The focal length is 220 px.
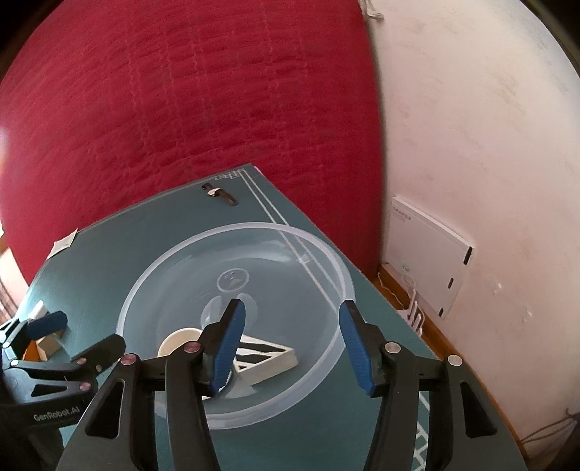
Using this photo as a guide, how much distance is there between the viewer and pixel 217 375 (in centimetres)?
6.7

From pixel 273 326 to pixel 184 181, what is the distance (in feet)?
1.86

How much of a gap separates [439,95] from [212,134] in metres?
0.67

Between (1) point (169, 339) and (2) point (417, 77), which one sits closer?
(1) point (169, 339)

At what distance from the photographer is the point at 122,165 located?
19.51 inches

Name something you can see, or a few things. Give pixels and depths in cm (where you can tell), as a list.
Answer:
- dish [178, 342]
- bowl [336, 268]: 19.2 cm
- striped block [268, 356]: 13.4 cm
- white box [428, 249]: 68.4 cm
- paper tag [63, 244]

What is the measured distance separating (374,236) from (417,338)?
845mm

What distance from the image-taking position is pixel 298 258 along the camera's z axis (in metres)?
0.24

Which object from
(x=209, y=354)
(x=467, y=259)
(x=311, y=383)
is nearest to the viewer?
(x=209, y=354)

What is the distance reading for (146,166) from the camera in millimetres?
528

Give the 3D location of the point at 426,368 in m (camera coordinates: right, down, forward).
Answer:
(0.050, 0.045, 0.063)

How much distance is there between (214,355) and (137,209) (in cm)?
60.3

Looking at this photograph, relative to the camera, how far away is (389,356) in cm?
6.7

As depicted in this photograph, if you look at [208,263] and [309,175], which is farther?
[309,175]

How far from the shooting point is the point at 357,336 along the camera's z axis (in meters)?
0.08

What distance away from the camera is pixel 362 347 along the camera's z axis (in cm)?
7.5

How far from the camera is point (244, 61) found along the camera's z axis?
46.6 cm

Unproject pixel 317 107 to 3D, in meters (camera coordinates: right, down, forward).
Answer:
(0.082, -0.434, 0.601)
